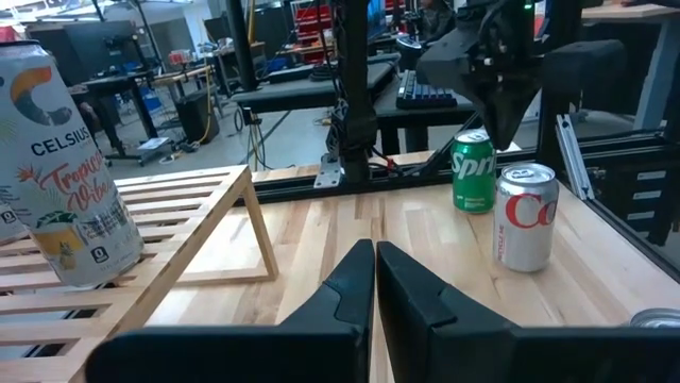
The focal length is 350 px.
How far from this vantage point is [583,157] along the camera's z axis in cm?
62.8

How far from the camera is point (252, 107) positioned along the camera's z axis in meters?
1.10

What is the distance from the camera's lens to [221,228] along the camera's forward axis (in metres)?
0.64

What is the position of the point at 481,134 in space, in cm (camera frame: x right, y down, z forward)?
(20.8, -9.0, 51.4)

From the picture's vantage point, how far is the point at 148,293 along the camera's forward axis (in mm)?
233

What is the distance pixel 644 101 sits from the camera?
6.602 ft

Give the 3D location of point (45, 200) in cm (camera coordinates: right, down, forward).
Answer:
(-18.1, 0.4, 20.7)

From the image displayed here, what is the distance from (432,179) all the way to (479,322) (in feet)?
2.03

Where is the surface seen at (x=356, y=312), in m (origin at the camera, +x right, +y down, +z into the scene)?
(0.002, 0.021, 0.062)

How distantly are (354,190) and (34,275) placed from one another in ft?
1.63

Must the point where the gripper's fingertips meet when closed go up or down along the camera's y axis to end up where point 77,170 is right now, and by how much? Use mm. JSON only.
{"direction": "up", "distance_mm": 34}

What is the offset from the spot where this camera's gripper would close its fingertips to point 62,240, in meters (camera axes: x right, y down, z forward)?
(-0.190, 0.011, 0.109)

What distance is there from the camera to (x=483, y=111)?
0.35 metres

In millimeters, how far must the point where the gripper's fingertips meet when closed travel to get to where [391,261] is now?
22

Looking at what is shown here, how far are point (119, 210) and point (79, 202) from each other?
3.0 cm

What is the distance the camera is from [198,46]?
4.62 metres

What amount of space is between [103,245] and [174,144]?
4130 millimetres

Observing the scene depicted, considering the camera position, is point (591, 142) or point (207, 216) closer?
point (207, 216)

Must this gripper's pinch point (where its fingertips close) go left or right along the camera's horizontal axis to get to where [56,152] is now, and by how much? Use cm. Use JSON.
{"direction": "left", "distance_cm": 18.3}

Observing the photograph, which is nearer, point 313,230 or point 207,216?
point 207,216

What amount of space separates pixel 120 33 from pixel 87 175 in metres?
4.40

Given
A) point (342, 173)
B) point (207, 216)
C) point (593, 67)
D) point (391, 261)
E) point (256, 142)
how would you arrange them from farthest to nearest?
point (256, 142) > point (342, 173) > point (207, 216) > point (593, 67) > point (391, 261)

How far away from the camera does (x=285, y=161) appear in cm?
308.5

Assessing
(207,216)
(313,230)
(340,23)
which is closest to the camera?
(207,216)

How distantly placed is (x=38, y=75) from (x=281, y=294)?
1.120 ft

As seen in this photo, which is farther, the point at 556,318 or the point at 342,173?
the point at 342,173

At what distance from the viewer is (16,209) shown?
208 mm
